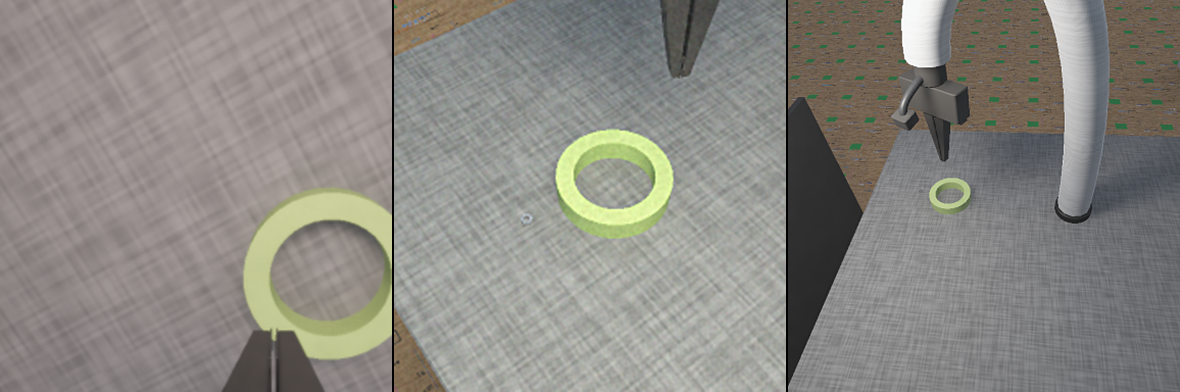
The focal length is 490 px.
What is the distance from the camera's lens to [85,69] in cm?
32.3

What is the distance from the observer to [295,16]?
29.6cm

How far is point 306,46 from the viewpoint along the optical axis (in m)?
0.297

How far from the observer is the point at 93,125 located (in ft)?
1.076

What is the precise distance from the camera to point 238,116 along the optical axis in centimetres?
31.1

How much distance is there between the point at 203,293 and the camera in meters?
0.333

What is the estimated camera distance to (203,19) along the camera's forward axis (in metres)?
0.306

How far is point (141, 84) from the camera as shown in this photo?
319mm

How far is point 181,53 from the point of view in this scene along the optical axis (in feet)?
1.022
